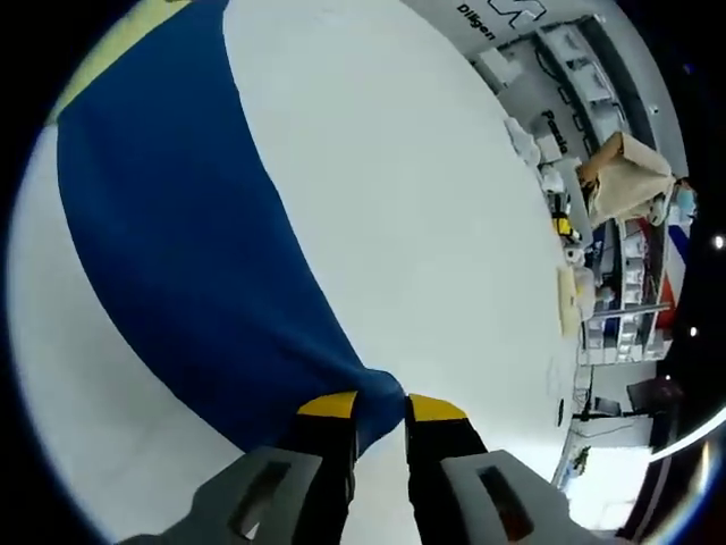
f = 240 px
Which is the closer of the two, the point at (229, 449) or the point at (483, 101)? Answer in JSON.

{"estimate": "point at (229, 449)"}

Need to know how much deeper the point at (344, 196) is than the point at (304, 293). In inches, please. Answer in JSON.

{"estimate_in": 1.0}

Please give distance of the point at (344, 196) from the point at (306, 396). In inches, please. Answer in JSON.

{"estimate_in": 4.4}

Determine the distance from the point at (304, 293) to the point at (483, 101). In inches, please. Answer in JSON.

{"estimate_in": 22.7}

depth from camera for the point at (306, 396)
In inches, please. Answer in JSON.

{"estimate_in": 4.0}

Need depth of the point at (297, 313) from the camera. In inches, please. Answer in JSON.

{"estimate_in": 4.2}

